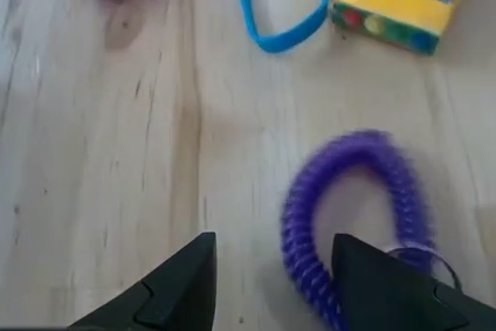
Question: Is the purple coil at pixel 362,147 more or less of a hazard to an arm working on the right side of the view than to one on the left?
Answer: more

Question: Want the yellow box at pixel 393,7 farther from the image centre? Push it from which side, left or right?
Answer: left

